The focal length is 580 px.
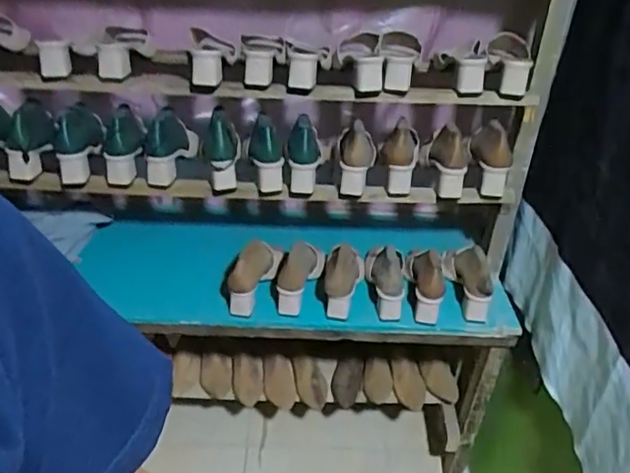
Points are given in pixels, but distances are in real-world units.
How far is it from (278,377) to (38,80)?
0.946m

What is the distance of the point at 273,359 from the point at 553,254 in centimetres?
80.1

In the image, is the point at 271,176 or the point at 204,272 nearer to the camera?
the point at 271,176

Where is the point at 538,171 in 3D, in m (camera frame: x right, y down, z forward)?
(0.491, -0.143, 1.275)

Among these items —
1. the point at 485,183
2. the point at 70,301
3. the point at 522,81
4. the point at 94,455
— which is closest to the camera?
the point at 70,301

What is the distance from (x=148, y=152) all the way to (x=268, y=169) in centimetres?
24.5

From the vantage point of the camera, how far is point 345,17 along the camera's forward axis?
1240 millimetres

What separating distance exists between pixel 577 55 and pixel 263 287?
0.778 meters

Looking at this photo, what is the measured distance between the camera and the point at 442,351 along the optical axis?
5.194 ft

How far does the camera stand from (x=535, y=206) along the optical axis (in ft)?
4.275

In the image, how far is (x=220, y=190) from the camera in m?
1.176

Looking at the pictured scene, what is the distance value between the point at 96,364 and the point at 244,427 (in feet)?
5.114

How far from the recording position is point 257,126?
3.711 feet

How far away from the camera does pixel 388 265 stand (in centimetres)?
129.1

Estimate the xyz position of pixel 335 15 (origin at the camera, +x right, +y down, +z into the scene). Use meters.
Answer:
(0.044, -0.487, 1.281)

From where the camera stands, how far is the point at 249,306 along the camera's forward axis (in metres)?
1.210

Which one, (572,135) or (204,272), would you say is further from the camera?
(204,272)

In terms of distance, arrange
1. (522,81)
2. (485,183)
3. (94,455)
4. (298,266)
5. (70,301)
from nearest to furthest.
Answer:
(70,301) → (94,455) → (522,81) → (485,183) → (298,266)

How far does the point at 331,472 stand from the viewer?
5.630 feet

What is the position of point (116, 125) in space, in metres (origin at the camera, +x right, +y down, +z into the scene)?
(-0.387, -0.217, 1.131)

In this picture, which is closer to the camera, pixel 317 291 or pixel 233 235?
pixel 317 291

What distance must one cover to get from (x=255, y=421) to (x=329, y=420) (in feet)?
0.747

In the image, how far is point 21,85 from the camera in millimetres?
1079
